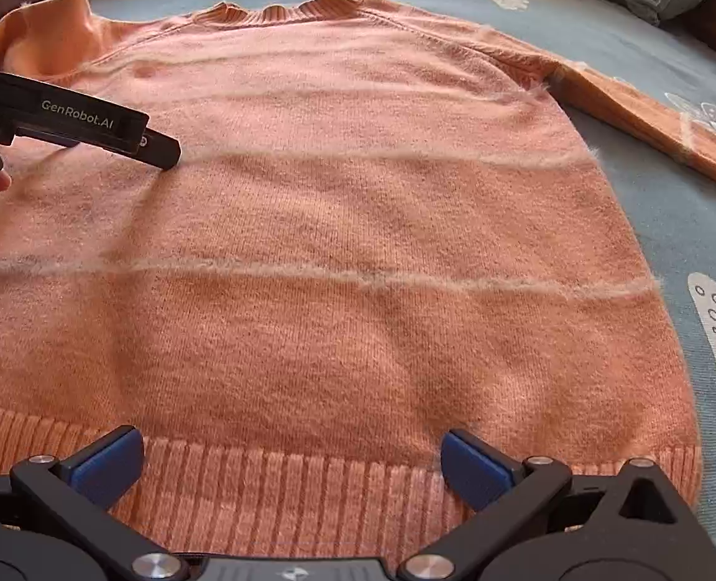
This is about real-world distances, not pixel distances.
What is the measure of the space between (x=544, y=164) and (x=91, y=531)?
274mm

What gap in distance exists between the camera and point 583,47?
45.6 centimetres

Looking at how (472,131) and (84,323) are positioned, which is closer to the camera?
(84,323)

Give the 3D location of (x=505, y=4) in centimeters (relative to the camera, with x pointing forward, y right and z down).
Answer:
(54.7, 22.4, -40.9)

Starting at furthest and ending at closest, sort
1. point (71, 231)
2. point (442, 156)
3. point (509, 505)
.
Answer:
point (442, 156) → point (71, 231) → point (509, 505)

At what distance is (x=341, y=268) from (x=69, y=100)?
0.466 feet

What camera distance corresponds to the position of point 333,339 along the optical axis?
0.175 meters

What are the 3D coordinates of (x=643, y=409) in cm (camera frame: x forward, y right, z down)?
(15.8, 11.8, 4.5)

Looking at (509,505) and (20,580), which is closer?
(20,580)

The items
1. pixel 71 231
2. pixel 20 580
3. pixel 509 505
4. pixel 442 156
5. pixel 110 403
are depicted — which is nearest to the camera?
pixel 20 580

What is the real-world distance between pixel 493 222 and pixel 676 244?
0.427 ft

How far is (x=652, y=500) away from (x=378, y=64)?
0.352 metres

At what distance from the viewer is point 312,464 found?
14.5 cm

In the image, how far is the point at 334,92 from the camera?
0.307 meters

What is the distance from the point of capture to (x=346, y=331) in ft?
0.582

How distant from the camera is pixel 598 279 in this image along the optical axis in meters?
0.200

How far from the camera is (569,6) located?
24.01 inches

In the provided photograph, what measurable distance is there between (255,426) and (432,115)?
227 mm

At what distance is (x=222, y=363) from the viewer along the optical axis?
0.166 m

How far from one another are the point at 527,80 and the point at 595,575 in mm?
354

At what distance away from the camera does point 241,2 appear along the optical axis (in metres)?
0.514

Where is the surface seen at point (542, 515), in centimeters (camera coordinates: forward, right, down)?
(7.5, 3.6, 4.1)
